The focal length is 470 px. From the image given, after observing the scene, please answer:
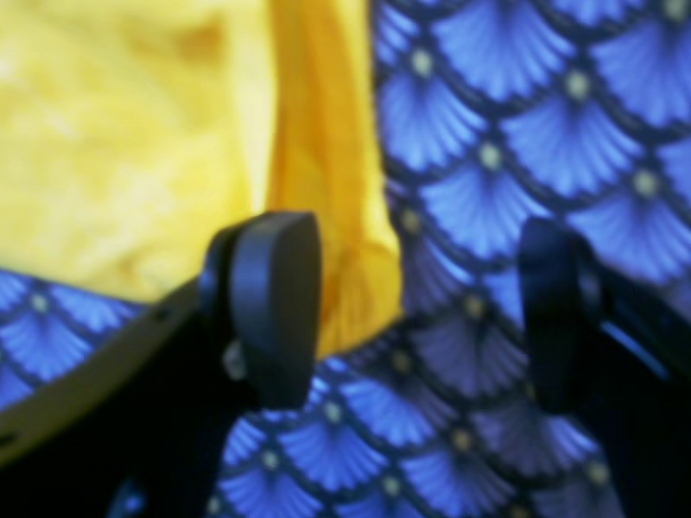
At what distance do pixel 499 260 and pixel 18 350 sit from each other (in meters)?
0.159

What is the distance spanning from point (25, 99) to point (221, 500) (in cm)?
13.4

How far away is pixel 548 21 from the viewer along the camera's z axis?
0.363 ft

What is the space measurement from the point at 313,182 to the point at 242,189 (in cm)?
2.0

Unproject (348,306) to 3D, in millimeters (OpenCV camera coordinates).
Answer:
(1, 13, 131)

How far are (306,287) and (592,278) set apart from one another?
0.055m

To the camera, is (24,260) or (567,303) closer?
(567,303)

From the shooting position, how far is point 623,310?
2.84 inches

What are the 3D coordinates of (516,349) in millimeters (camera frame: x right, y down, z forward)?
(47, 25, 125)

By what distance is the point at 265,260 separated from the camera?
0.083 metres

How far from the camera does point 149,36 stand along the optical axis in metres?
0.137

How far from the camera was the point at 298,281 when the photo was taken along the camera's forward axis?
0.310 feet

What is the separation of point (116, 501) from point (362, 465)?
3.57 inches

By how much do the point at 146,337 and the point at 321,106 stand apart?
78mm

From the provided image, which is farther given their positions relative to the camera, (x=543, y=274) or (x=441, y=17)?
(x=441, y=17)

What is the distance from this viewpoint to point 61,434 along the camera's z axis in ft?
0.193

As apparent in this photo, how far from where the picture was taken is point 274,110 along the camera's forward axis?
130 mm

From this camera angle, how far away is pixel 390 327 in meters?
0.134

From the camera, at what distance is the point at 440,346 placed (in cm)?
13.1

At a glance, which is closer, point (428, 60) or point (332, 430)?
point (428, 60)

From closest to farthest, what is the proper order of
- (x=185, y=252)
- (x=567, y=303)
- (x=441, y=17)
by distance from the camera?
(x=567, y=303) < (x=441, y=17) < (x=185, y=252)

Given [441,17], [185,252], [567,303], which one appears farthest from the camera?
[185,252]

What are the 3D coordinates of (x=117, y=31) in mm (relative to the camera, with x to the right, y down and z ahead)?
(-60, -61, 139)
